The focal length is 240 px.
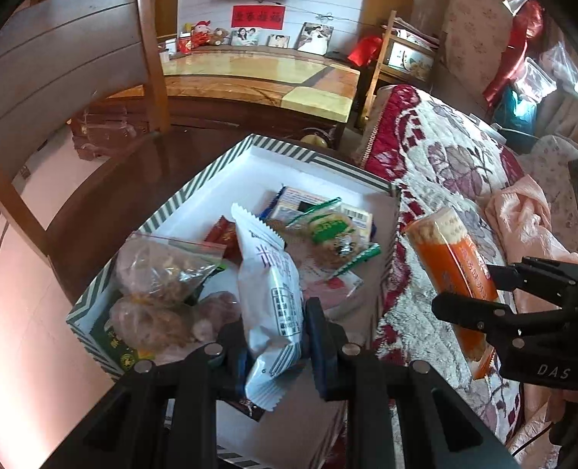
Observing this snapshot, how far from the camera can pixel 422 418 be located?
0.134 ft

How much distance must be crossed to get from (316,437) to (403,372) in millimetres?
119

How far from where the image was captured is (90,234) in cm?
21.9

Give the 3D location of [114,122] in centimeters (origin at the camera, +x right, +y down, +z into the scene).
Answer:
(-72.9, -49.0, 70.7)

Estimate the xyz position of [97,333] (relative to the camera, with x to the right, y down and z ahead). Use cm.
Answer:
(-16.8, 8.5, 14.1)

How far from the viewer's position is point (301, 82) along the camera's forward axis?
0.621 m

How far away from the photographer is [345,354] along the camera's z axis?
0.245ft

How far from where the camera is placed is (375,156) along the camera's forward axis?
0.434 metres

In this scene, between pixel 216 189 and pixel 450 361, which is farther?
pixel 216 189

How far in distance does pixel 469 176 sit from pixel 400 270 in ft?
1.275

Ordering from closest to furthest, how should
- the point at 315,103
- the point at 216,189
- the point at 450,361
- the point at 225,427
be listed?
the point at 225,427 < the point at 450,361 < the point at 216,189 < the point at 315,103

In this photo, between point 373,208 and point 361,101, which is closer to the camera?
point 373,208

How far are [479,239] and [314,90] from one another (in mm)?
555

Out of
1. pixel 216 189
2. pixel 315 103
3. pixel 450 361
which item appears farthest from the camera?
pixel 315 103

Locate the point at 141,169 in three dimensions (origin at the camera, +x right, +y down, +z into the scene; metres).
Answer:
(-0.229, -0.105, 0.305)

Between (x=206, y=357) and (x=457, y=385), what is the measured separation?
0.870ft

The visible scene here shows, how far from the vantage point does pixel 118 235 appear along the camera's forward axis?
0.739 ft

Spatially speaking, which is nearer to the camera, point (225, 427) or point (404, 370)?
point (404, 370)

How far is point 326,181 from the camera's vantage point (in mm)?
316

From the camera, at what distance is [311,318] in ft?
0.323

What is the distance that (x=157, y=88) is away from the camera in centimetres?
31.4

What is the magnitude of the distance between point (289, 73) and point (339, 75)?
0.856 ft

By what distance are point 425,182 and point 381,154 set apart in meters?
0.106
